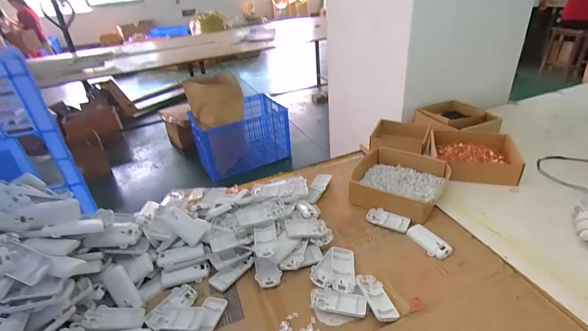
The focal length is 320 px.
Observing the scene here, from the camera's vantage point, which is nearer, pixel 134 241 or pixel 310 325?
pixel 310 325

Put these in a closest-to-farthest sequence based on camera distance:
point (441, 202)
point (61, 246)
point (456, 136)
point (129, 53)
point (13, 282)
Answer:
1. point (13, 282)
2. point (61, 246)
3. point (441, 202)
4. point (456, 136)
5. point (129, 53)

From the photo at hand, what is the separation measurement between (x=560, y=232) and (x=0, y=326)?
1.014 m

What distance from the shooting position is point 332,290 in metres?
0.606

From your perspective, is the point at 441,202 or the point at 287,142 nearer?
the point at 441,202

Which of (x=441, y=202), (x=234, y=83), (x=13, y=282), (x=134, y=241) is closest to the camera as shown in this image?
(x=13, y=282)

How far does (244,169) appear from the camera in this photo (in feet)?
7.287

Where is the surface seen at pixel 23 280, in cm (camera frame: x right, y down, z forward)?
(-41.8, 17.7, 50.1)

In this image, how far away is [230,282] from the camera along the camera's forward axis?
2.123ft

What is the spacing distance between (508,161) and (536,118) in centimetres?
34.3

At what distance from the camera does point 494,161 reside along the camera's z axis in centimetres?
86.0

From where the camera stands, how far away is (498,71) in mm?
1169

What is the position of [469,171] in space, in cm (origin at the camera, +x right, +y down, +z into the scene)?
(46.3, 1.7, 85.4)

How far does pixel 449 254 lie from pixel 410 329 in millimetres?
193

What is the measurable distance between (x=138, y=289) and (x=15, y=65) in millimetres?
464

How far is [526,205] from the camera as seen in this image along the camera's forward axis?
0.752 meters

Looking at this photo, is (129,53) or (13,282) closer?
(13,282)

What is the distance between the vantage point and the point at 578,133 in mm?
976

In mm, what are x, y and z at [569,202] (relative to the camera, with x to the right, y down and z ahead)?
(629, 84, 741)

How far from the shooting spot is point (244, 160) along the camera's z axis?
7.212 ft

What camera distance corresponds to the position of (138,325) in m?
0.587

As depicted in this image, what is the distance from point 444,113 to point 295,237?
72.9 cm

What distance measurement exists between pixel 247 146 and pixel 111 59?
1.023 metres
